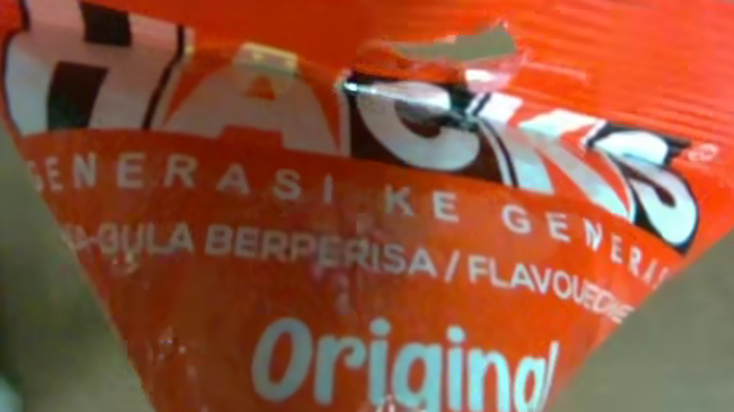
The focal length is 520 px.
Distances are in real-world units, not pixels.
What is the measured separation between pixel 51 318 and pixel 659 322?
257 mm

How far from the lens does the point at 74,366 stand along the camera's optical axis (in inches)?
8.76

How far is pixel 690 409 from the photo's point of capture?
191 mm

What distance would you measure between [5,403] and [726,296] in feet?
0.965

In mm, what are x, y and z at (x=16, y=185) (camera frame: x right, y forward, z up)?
(-175, 251, 10)

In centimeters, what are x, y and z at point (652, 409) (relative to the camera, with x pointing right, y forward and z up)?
(10.4, 19.3, -7.4)

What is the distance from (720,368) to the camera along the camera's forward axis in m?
0.194

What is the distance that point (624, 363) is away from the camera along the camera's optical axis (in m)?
0.198

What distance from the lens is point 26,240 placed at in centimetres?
24.2

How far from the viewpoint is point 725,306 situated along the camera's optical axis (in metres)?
0.199

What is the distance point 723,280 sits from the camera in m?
0.202

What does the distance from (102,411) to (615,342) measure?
8.26 inches

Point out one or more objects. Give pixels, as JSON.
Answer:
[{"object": "orange bag", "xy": [373, 226]}]

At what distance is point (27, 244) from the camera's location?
242 millimetres
